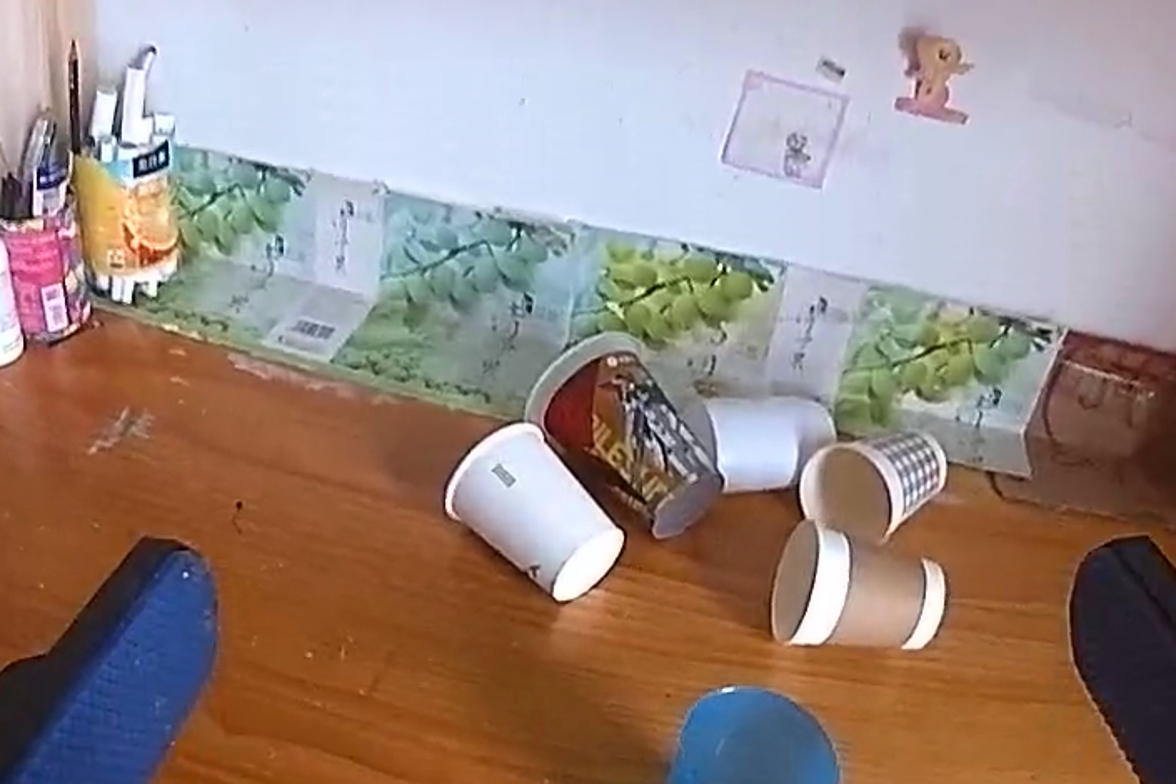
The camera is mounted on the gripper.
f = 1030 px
Does the blue cup at (756, 774) miss out on being the less distant of it and the white cup at (514, 489) from the lens?
Answer: no
Sorting by position in the frame with the lowest in the image listed first, which of the blue cup at (756, 774) or the white cup at (514, 489) comes first?
Answer: the blue cup
If someone meant to list the blue cup at (756, 774) and the white cup at (514, 489) from left to right but mistakenly went right to left, which would they name first, the white cup at (514, 489) or the blue cup at (756, 774)?
Answer: the blue cup
If this photo were turned upside down, would the white cup at (514, 489) show up to the right or left of the blue cup at (756, 774)?
Answer: right
